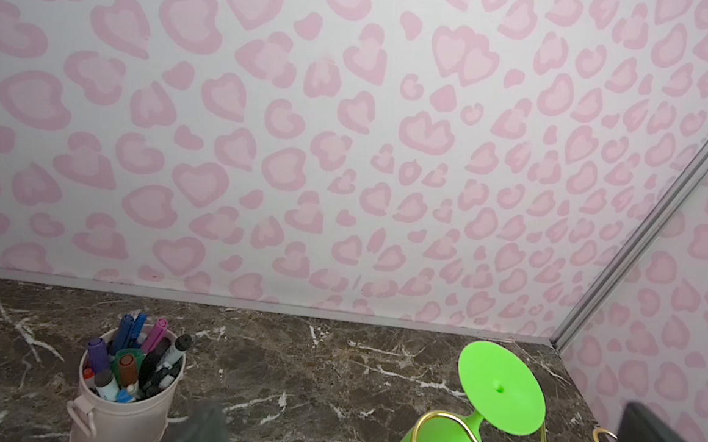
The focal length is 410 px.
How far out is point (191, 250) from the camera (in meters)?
0.709

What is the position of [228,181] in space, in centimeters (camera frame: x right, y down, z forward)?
(-18.1, -5.9, 65.2)

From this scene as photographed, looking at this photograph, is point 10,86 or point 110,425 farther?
point 10,86

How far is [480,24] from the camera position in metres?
0.571

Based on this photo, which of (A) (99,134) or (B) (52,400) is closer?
(B) (52,400)

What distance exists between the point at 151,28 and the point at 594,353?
1.079 meters

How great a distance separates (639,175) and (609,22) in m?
0.337

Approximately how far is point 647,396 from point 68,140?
3.668ft

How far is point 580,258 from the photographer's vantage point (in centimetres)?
88.6

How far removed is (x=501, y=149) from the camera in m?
0.695

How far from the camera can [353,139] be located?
2.111 feet

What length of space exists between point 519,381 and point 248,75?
1.566ft

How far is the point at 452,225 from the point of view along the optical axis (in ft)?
2.533

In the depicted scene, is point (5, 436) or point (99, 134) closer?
point (5, 436)

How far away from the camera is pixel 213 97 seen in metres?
0.579

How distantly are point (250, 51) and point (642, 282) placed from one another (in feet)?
3.043

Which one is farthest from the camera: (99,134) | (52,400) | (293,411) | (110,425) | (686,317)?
(686,317)

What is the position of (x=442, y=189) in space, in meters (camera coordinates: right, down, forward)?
(0.163, -0.055, 0.723)

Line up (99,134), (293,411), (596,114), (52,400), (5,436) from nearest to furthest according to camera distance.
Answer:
1. (5,436)
2. (52,400)
3. (99,134)
4. (293,411)
5. (596,114)

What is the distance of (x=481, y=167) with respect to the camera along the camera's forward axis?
27.97 inches

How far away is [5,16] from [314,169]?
378mm

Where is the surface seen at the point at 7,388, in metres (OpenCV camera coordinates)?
(-0.379, 0.173, 0.544)

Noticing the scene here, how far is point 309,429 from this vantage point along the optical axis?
2.039 feet
